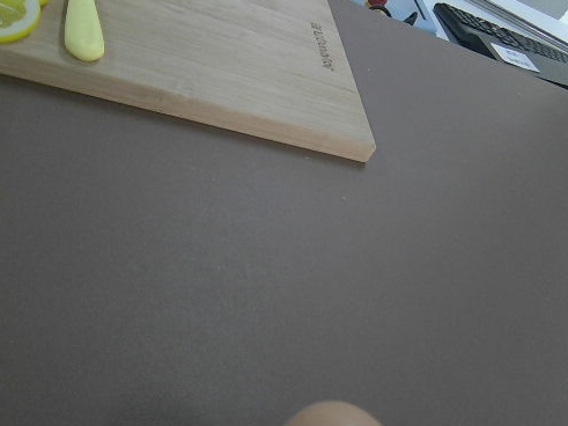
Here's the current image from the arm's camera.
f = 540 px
- So how far is the surface at <75, 14> from the cutting board at <214, 50>?
- 94 mm
- If you measured straight from the surface at <93, 237> to the surface at <383, 92> with a ruler, what would you get?
- 319 mm
- Is the cutting board at <214, 50> located more distant from the camera compared to the surface at <358, 344>?
- yes
- Of the two, the surface at <493, 86> and the surface at <383, 92>, which one is farther back?
- the surface at <493, 86>
- Less than 500 mm between the lens and the surface at <380, 255>?
- yes
